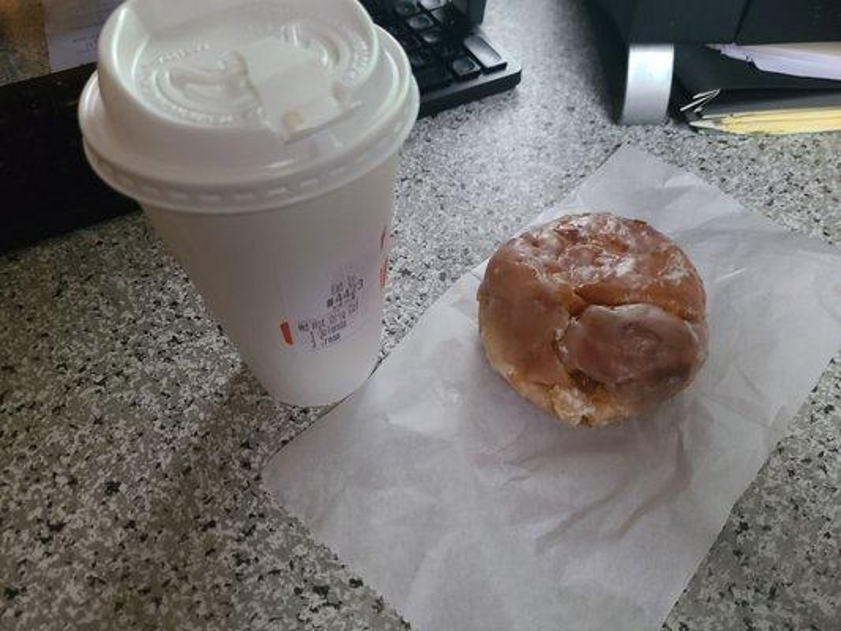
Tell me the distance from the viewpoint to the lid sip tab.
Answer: approx. 0.325 m
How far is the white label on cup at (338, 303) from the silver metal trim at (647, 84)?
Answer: approx. 0.234 m
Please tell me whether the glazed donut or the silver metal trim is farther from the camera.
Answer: the silver metal trim
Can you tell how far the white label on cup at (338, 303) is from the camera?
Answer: approx. 0.378 m
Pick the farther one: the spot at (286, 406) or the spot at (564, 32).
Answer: the spot at (564, 32)
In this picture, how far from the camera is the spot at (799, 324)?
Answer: approx. 0.453 m
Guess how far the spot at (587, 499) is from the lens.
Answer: approx. 0.406 m
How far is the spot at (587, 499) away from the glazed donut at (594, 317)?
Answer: approx. 0.069 m
